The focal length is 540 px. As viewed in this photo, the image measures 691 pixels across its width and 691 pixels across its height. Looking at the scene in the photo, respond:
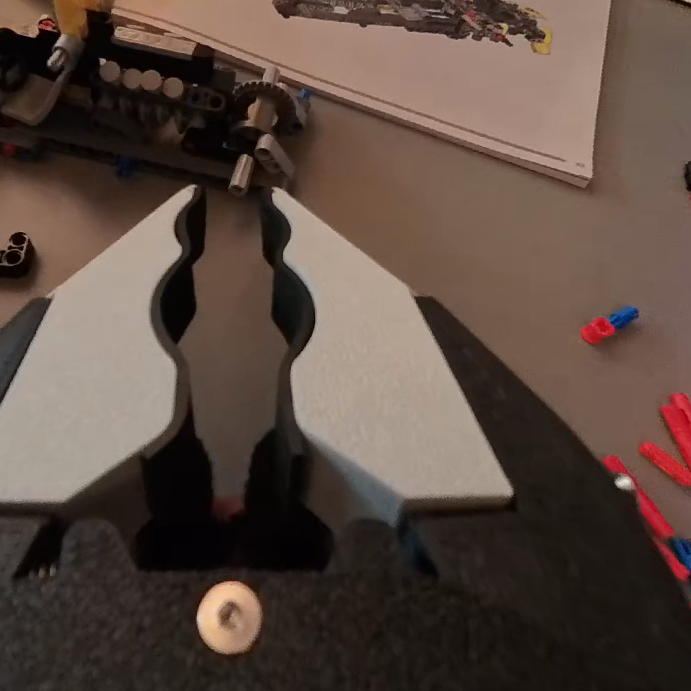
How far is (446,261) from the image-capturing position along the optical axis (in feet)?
0.720

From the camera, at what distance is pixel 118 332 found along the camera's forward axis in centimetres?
8.3

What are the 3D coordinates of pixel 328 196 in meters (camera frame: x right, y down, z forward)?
(-0.008, -0.063, 0.221)

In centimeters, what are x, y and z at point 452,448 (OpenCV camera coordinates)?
(1.3, 1.2, 7.7)

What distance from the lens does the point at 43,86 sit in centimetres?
18.7

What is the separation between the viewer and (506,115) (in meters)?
0.263

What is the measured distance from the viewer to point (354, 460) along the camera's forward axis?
2.87 inches

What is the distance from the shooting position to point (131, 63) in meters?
0.184

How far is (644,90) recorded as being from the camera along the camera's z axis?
29.6cm

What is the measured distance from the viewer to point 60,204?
7.42 inches

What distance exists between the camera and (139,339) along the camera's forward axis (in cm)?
8.3

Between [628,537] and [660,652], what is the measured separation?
0.012 m

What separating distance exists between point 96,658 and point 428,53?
0.968 feet

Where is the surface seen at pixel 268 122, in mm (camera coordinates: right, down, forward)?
(-31, -91, 204)

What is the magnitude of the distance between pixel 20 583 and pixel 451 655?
0.133ft
